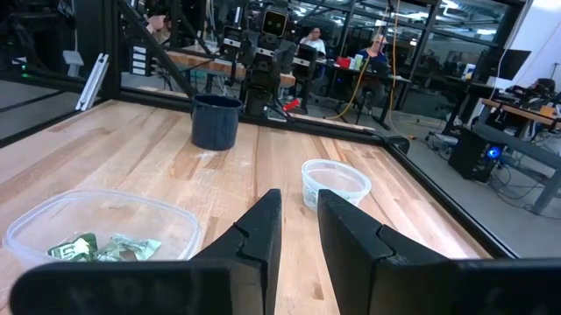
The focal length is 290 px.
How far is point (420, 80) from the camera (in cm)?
412.8
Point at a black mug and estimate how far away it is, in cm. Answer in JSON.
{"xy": [215, 113], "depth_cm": 51.6}
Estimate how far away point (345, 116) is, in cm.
353.8
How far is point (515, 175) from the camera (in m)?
3.065
